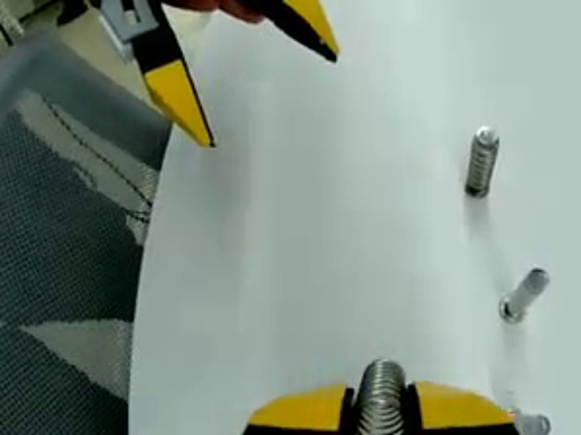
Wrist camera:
Which has the larger distance to the camera, the spot at pixel (335, 183) or the spot at pixel (173, 45)? spot at pixel (335, 183)
What depth would a depth sensor at the camera report for the spot at pixel (327, 197) (cm)? No need to be exact. Digits only. 27
When you look at this photo, can you tell me which of the two, the spot at pixel (220, 226) or the spot at pixel (529, 199), is positioned farther away from the camera that took it? spot at pixel (220, 226)
Would you say the spot at pixel (550, 0) lies more than 70 cm from where the camera is? no
depth from camera for the spot at pixel (218, 199)
Measure in cm. No need to be exact. Digits only. 30
Could you tell me how far apart the spot at pixel (529, 199) and the spot at pixel (220, 226) really are (cm)? No need to be exact. Digits only. 21
